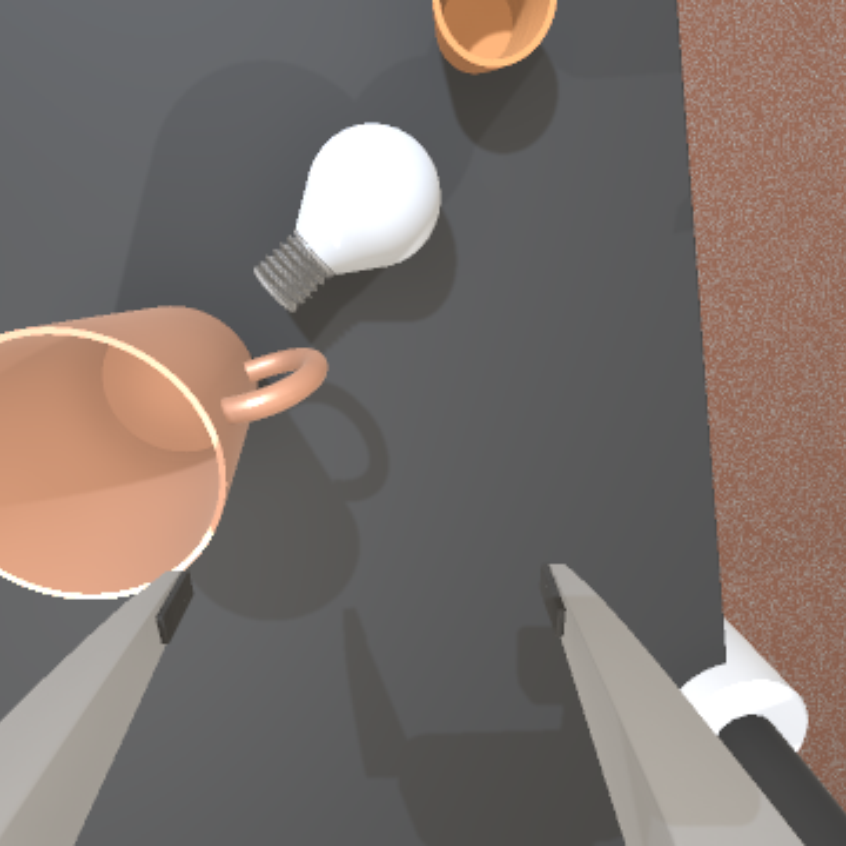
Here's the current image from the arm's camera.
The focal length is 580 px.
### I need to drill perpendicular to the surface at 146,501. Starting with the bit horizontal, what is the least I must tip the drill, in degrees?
4°

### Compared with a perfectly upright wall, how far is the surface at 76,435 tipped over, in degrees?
4°

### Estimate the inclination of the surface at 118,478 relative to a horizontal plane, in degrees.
86°

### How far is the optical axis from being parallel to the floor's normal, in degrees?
19°

